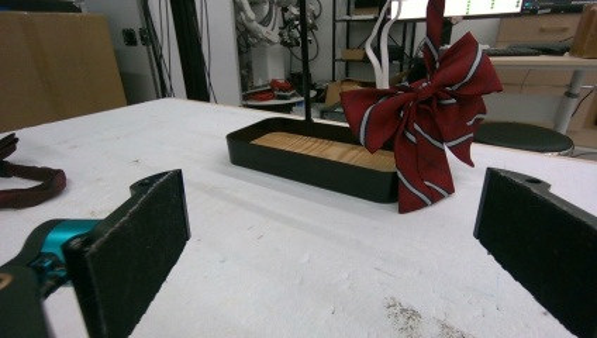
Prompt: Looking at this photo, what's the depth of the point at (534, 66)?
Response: roughly 1151 millimetres

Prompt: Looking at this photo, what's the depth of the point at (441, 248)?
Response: roughly 204 millimetres

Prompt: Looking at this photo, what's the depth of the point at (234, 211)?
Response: roughly 255 millimetres

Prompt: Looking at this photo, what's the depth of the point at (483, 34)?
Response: roughly 2057 millimetres

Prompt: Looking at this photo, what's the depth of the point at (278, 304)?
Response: roughly 168 millimetres

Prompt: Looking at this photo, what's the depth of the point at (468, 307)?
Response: roughly 161 millimetres

